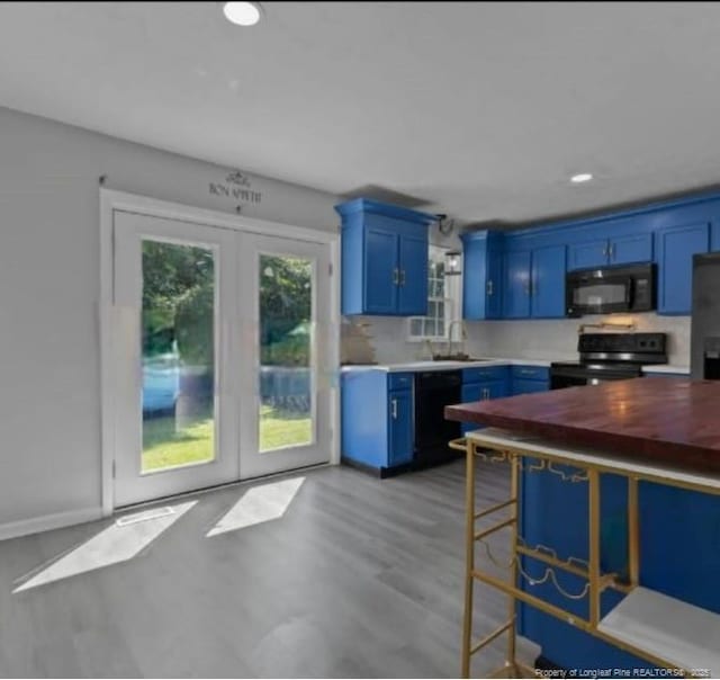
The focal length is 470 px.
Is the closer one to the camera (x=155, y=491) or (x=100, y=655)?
(x=100, y=655)

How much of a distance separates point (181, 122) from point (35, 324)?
56.5 inches

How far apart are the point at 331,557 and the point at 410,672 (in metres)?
0.88

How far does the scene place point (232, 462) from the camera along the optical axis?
11.6 ft

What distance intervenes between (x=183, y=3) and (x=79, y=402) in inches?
115

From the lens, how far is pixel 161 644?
1738 mm

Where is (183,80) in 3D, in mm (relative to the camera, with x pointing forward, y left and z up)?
(2213, 837, 1233)

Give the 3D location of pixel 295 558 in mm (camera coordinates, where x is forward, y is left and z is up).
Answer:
(2410, 335, -1133)

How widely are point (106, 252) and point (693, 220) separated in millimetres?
4517

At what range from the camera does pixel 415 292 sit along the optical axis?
4402mm

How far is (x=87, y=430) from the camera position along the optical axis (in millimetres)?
2863

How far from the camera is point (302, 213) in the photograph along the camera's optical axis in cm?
386

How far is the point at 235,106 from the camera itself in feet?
8.13

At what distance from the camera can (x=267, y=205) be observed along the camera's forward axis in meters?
3.65

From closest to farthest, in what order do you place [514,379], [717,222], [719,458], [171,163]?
[719,458] → [171,163] → [717,222] → [514,379]

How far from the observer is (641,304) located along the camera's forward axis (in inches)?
165

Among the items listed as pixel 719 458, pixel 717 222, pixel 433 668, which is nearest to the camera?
pixel 719 458

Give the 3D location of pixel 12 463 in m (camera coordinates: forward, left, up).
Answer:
(2.61, 1.95, -0.69)

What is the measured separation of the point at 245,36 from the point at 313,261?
7.37ft

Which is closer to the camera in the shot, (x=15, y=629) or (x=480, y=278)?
(x=15, y=629)

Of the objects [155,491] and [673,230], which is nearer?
[155,491]

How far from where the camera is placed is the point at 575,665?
1538mm

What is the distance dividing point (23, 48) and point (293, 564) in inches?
103
